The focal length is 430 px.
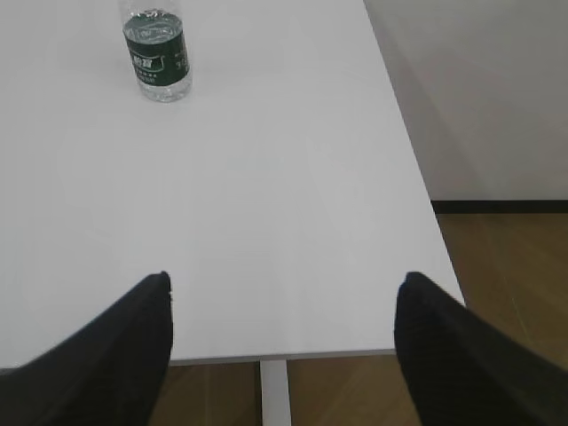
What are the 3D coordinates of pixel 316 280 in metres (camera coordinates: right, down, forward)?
(0.026, 0.072, 0.374)

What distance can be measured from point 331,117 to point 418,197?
134mm

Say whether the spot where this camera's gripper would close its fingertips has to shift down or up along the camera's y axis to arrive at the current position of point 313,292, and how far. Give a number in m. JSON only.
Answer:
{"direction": "down", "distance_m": 0.055}

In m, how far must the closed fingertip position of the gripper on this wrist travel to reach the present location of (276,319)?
0.240

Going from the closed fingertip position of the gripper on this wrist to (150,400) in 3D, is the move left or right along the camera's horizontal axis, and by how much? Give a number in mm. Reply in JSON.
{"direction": "left", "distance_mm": 31}

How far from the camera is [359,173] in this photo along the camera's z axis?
1.472 ft

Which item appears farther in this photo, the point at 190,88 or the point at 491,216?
the point at 491,216

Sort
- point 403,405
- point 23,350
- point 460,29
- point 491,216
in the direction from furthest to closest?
point 491,216 → point 403,405 → point 460,29 → point 23,350

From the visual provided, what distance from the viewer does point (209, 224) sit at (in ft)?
1.298

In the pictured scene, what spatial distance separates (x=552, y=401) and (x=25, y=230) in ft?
1.334

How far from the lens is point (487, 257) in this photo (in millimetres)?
1261

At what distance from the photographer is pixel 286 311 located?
0.355 m

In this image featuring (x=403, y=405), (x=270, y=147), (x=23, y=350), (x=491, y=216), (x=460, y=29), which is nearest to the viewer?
(x=23, y=350)

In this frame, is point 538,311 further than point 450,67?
Yes

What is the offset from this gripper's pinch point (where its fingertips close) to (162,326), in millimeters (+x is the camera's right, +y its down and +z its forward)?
(-29, 7, -12)

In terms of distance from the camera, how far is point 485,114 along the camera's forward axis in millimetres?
970

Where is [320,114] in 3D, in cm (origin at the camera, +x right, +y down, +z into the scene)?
(4.0, -9.3, 49.5)

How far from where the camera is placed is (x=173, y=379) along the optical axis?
969 mm

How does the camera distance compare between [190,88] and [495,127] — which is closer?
[190,88]

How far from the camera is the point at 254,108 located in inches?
19.28

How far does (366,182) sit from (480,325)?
14.13 inches

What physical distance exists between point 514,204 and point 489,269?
0.708 feet

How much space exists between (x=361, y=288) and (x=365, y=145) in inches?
6.68

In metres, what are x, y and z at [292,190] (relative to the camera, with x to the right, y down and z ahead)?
(0.006, -0.006, 0.428)

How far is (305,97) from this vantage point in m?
0.510

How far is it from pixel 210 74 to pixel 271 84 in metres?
0.073

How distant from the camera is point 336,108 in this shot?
503 mm
